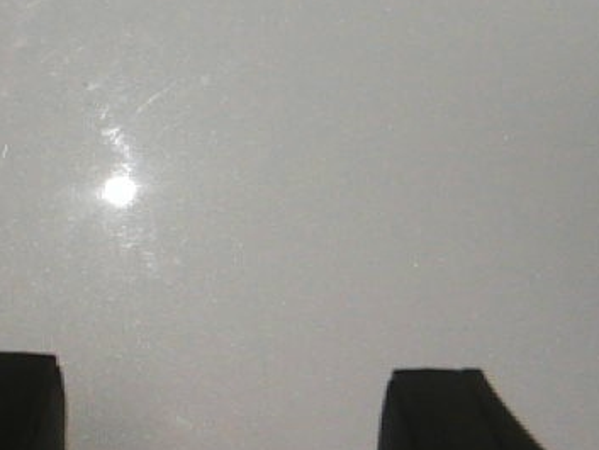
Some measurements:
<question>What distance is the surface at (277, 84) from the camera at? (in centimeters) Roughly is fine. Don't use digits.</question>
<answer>Thirty-one centimetres.</answer>
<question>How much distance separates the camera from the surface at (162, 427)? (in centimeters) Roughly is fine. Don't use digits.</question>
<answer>Twenty-five centimetres.</answer>
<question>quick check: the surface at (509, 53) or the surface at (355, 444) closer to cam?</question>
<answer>The surface at (355, 444).</answer>
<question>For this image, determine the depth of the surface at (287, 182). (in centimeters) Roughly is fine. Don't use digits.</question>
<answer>Twenty-nine centimetres.</answer>
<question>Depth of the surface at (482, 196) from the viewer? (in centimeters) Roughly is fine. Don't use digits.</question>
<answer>Thirty centimetres.</answer>
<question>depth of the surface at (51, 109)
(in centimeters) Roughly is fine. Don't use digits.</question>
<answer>Thirty centimetres.</answer>
